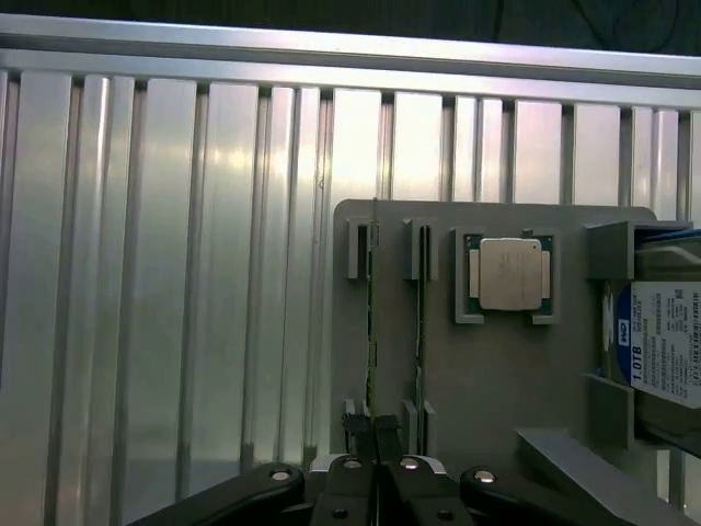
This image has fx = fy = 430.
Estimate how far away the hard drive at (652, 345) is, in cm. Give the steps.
True size: about 10.5 cm
Opposite edges: (652, 236), (652, 434)
Size in pixels = 434 - 236 = 198 px
Distance = focal length * true size / size in pixels = 430 * 10.5 / 198 = 22.8 cm
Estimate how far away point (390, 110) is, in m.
0.28
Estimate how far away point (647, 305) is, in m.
0.23
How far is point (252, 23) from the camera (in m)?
1.12
